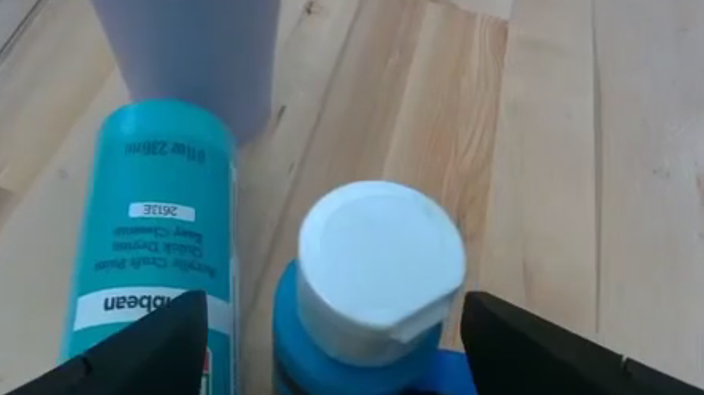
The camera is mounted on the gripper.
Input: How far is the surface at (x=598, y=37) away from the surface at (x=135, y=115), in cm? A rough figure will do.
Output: roughly 24 cm
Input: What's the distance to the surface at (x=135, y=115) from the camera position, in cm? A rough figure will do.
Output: The surface at (x=135, y=115) sits about 15 cm away.
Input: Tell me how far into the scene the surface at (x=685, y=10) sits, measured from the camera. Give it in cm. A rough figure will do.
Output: I'd estimate 31 cm.
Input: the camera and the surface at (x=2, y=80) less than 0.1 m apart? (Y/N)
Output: N.
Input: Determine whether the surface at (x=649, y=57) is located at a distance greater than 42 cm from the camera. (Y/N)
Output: N.
